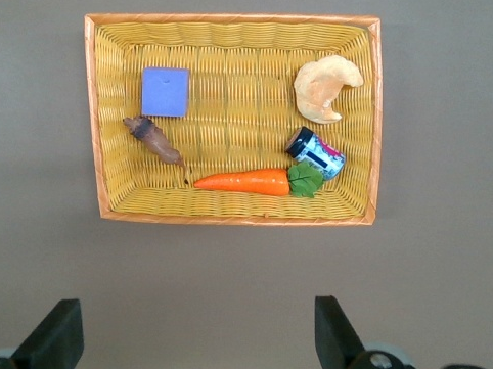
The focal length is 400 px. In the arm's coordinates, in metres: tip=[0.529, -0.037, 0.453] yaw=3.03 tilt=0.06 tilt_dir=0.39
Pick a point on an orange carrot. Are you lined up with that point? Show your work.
Orange carrot: at (244, 182)
Spot straight below the gripper: (232, 155)
Error right in the image ≈ 0.019 m
Error up in the image ≈ -0.037 m
Image right, in the arm's axes = (cos(yaw), sin(yaw)) = (cos(3.03), sin(3.03)) = (-0.994, 0.111)
Image up, in the arm's axes = (-sin(yaw), cos(yaw)) = (-0.111, -0.994)
Move = error right · image right + error up · image up = 0.019 · (-0.994, 0.111) + (-0.037) · (-0.111, -0.994) = (-0.015, 0.039) m
Goal = tip + move = (0.529, -0.037) + (-0.015, 0.039) = (0.514, 0.002) m
Distance to move = √((-0.015)² + 0.039²) = 0.042 m
Lined up (within 0.02 m)? 0.042 ≥ 0.02, so no
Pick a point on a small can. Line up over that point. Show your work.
Small can: at (316, 153)
Spot straight below the gripper: (232, 155)
Error right in the image ≈ 0.120 m
Error up in the image ≈ 0.006 m
Image right, in the arm's axes = (cos(yaw), sin(yaw)) = (cos(3.03), sin(3.03)) = (-0.994, 0.111)
Image up, in the arm's axes = (-sin(yaw), cos(yaw)) = (-0.111, -0.994)
Move = error right · image right + error up · image up = 0.120 · (-0.994, 0.111) + 0.006 · (-0.111, -0.994) = (-0.120, 0.007) m
Goal = tip + move = (0.529, -0.037) + (-0.120, 0.007) = (0.409, -0.030) m
Distance to move = √((-0.120)² + 0.007²) = 0.120 m
Already lined up (within 0.02 m)? 0.120 ≥ 0.02, so no
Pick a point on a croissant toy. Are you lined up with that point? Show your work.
Croissant toy: at (326, 85)
Spot straight below the gripper: (232, 155)
Error right in the image ≈ 0.131 m
Error up in the image ≈ 0.102 m
Image right, in the arm's axes = (cos(yaw), sin(yaw)) = (cos(3.03), sin(3.03)) = (-0.994, 0.111)
Image up, in the arm's axes = (-sin(yaw), cos(yaw)) = (-0.111, -0.994)
Move = error right · image right + error up · image up = 0.131 · (-0.994, 0.111) + 0.102 · (-0.111, -0.994) = (-0.142, -0.087) m
Goal = tip + move = (0.529, -0.037) + (-0.142, -0.087) = (0.387, -0.124) m
Distance to move = √((-0.142)² + (-0.087)²) = 0.167 m
Lined up (within 0.02 m)? 0.167 ≥ 0.02, so no
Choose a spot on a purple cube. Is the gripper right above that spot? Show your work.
Purple cube: at (165, 91)
Spot straight below the gripper: (232, 155)
Error right in the image ≈ -0.088 m
Error up in the image ≈ 0.097 m
Image right, in the arm's axes = (cos(yaw), sin(yaw)) = (cos(3.03), sin(3.03)) = (-0.994, 0.111)
Image up, in the arm's axes = (-sin(yaw), cos(yaw)) = (-0.111, -0.994)
Move = error right · image right + error up · image up = -0.088 · (-0.994, 0.111) + 0.097 · (-0.111, -0.994) = (0.077, -0.106) m
Goal = tip + move = (0.529, -0.037) + (0.077, -0.106) = (0.606, -0.143) m
Distance to move = √(0.077² + (-0.106)²) = 0.131 m
Lined up (within 0.02 m)? 0.131 ≥ 0.02, so no
